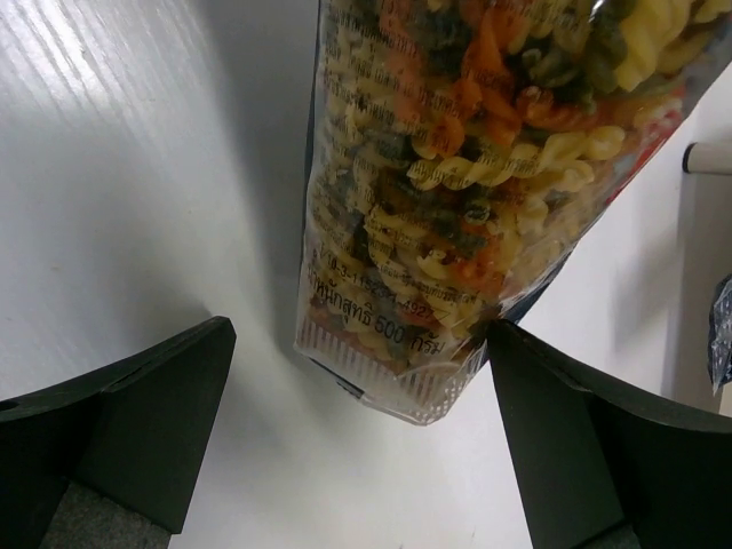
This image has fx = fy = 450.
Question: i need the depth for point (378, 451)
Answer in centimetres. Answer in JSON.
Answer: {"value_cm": 24.4}

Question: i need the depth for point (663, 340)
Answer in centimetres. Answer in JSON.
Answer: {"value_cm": 43.0}

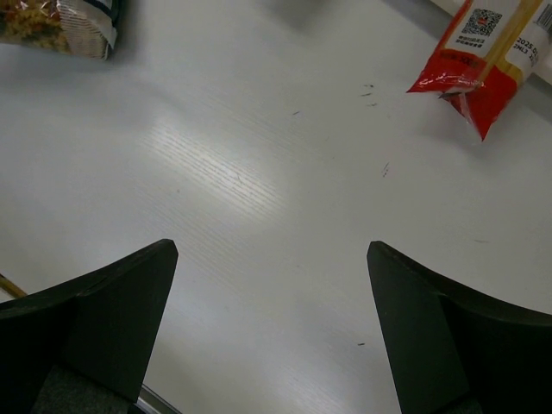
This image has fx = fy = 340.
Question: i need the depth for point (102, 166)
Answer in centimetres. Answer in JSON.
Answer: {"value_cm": 40.0}

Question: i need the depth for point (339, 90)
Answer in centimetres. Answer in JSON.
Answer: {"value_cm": 38.2}

